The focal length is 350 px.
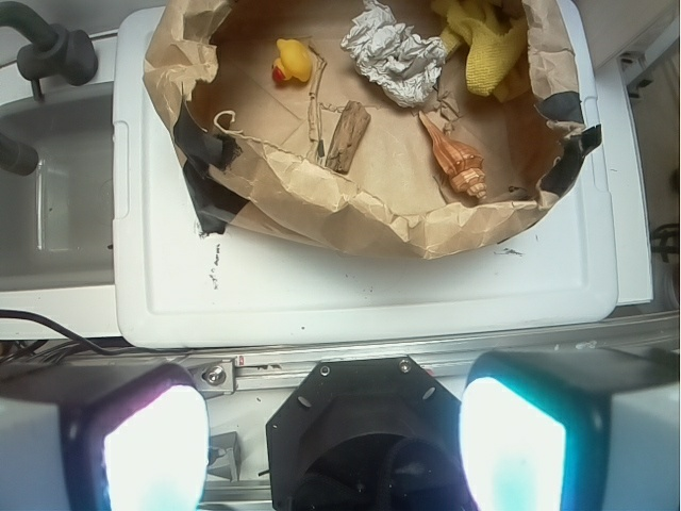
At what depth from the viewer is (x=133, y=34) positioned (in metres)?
0.294

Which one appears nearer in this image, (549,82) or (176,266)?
(549,82)

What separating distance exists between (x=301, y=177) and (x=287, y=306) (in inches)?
4.98

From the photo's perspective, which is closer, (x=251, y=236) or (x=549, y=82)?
(x=549, y=82)

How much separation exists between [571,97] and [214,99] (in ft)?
0.840

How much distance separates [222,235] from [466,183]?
19.3 cm

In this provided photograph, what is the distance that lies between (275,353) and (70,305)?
0.641 feet

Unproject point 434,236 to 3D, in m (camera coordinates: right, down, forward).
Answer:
(0.060, -0.013, 0.189)

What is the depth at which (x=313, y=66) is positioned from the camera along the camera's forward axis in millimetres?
290

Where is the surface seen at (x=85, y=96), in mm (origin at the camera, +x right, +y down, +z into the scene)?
(-234, -161, 325)

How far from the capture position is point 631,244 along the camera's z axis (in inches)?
11.08

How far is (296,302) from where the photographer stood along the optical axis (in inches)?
10.97

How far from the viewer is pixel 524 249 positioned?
0.278 m

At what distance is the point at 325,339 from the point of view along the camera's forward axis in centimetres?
27.7

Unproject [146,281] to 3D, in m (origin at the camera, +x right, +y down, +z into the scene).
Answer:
(-0.145, 0.017, 0.283)

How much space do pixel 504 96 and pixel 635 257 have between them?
0.588ft

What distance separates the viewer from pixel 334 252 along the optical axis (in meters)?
0.280

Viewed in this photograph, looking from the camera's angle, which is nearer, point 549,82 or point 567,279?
point 549,82

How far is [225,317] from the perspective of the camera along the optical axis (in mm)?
280

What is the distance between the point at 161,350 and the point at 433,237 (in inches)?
9.26

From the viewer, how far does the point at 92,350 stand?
0.298 metres
